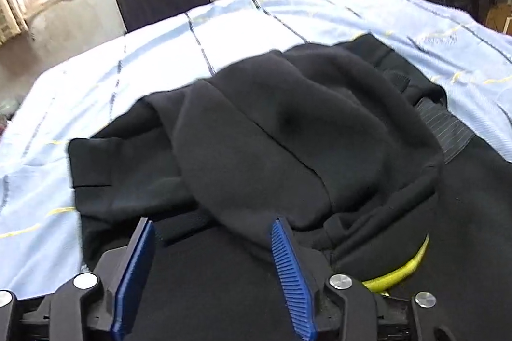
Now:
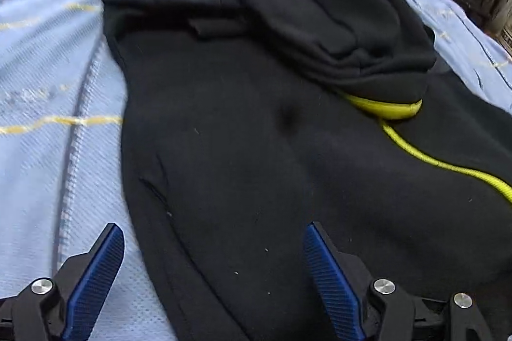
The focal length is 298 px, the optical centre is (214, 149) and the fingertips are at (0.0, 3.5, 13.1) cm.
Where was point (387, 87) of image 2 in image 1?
[375, 256]
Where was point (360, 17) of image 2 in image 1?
[335, 151]
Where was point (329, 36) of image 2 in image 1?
[295, 203]
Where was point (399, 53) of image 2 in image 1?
[394, 182]
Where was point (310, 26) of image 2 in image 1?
[267, 200]
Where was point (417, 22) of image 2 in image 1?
[414, 108]
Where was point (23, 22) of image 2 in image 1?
[24, 229]
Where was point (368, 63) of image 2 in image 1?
[343, 237]
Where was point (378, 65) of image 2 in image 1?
[358, 234]
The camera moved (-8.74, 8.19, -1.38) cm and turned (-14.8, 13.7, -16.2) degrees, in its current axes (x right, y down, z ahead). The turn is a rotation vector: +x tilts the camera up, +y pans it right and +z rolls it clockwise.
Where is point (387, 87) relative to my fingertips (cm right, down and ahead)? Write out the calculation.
Same point in image 1: (375, 256)
Lens distortion: too large to triangulate
Depth ≈ 18.4 cm
Right of the camera ≈ 12.4 cm
Down from the camera ≈ -4.5 cm
From the fingertips = (right, down, depth) - fingertips = (12.4, -4.5, 18.4) - (0.0, 3.5, 13.1) = (12.4, -8.0, 5.3) cm
Between the fingers? no
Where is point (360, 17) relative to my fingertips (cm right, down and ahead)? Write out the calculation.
Same point in image 1: (335, 151)
Lens distortion: too large to triangulate
Depth ≈ 21.7 cm
Right of the camera ≈ 12.7 cm
Down from the camera ≈ -11.5 cm
From the fingertips = (right, down, depth) - fingertips = (12.7, -11.5, 21.7) - (0.0, 3.5, 13.1) = (12.7, -15.0, 8.6) cm
Between the fingers? no
